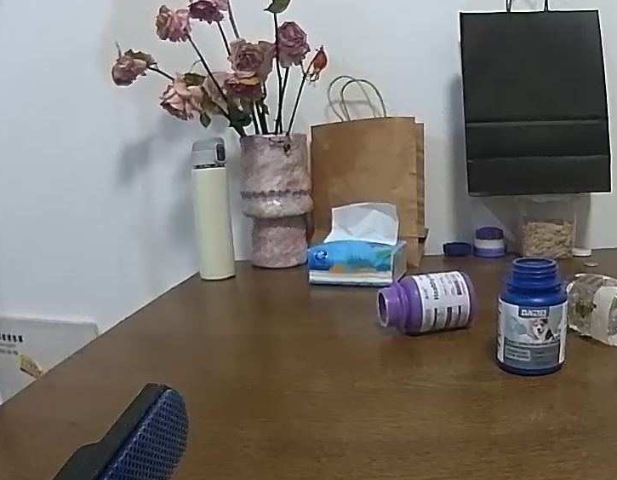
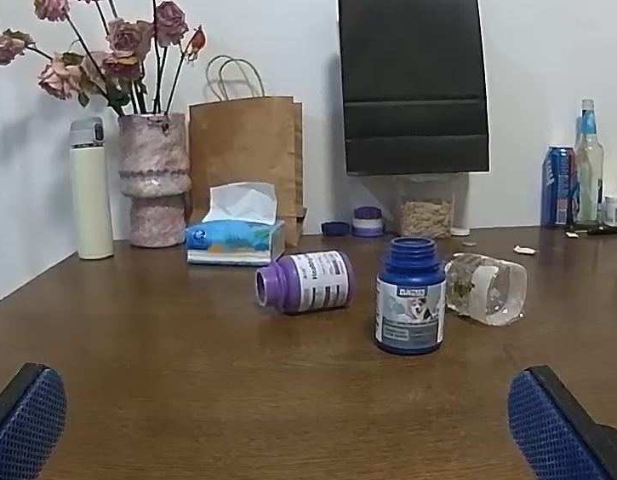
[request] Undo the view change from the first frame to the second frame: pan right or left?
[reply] Left.
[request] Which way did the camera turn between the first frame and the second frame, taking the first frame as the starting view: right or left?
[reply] Right.
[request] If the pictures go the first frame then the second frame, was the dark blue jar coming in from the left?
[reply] No.
